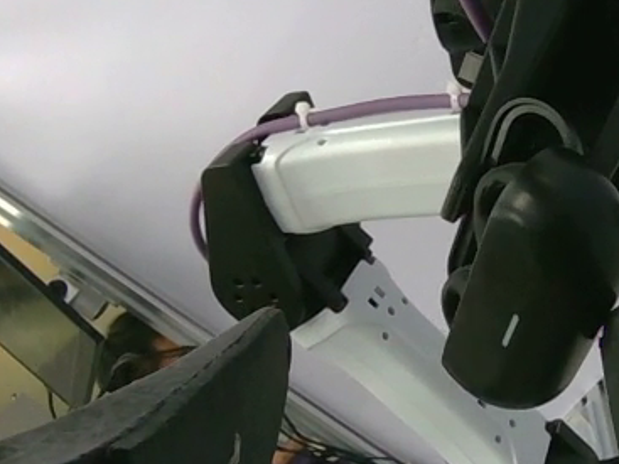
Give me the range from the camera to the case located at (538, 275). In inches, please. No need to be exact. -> About 5 in.
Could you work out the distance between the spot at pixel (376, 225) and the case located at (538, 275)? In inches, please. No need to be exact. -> About 27 in.
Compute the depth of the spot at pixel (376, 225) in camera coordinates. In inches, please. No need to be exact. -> About 32 in.
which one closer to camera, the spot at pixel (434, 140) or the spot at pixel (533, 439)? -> The spot at pixel (434, 140).
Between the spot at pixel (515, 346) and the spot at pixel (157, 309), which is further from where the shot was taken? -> The spot at pixel (157, 309).
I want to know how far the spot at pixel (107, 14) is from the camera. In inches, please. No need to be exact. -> About 33 in.
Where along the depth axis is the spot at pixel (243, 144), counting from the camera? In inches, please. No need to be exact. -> About 16 in.
